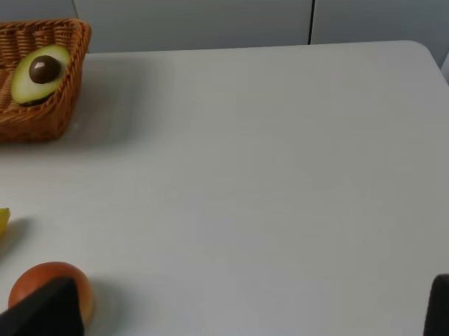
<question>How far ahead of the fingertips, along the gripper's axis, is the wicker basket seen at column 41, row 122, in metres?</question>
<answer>0.373 m</answer>
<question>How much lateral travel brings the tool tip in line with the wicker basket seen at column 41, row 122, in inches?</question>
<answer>left 7.9 in</answer>
